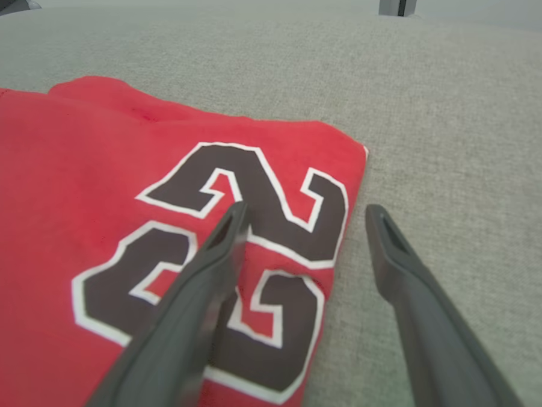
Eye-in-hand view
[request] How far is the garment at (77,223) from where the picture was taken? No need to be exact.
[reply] 0.13m.
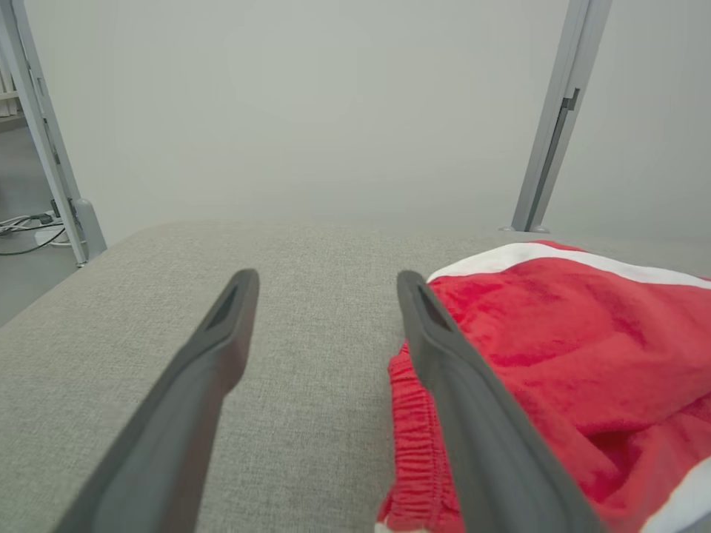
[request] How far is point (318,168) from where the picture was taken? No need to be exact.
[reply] 0.72m.
